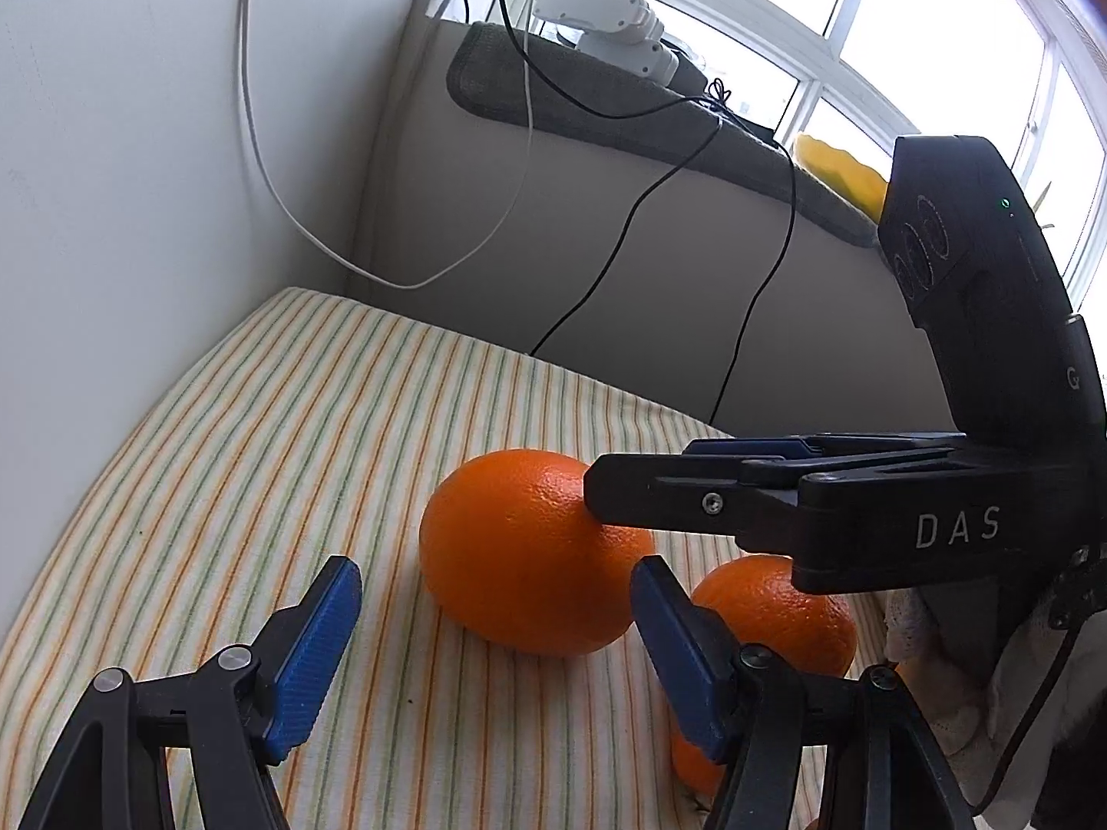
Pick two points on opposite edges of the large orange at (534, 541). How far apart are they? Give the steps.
True span ≈ 5.9 cm
Endpoints: (503, 644), (562, 455)
Span in the image = sqrt((562 - 503)^2 + (644 - 455)^2) = 198 px
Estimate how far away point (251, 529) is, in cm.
14.7
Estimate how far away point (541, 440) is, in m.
0.23
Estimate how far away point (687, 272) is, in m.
0.38
